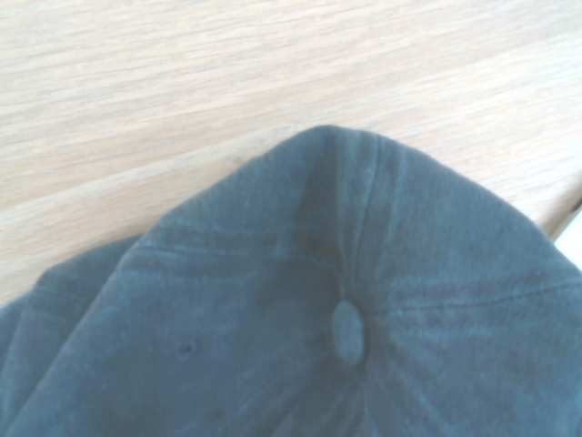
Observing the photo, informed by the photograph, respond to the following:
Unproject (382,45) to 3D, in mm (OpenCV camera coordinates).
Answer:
(34, -63, 206)

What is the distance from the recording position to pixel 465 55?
8.26 inches

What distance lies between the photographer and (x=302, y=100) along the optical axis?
0.20 metres

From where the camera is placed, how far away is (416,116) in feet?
0.68

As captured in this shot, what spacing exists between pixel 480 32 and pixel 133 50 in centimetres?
12.9

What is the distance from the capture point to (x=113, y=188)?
19.4 centimetres

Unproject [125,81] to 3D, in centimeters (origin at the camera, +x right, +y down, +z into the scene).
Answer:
(-5.8, -4.6, 19.5)

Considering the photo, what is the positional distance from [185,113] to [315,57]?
5.2cm

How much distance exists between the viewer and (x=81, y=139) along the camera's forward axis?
0.635 feet

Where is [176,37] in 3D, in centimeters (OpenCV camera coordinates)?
(-4.1, -6.2, 19.7)

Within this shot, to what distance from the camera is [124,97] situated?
0.20m

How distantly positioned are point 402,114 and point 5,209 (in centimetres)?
14.4

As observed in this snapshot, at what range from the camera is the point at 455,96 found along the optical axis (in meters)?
0.21

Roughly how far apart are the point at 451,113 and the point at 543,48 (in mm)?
45

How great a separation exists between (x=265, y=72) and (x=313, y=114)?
0.02 m

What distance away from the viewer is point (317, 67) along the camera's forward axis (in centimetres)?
20.3

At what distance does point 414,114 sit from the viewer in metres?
0.21

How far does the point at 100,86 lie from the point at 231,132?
4.8cm
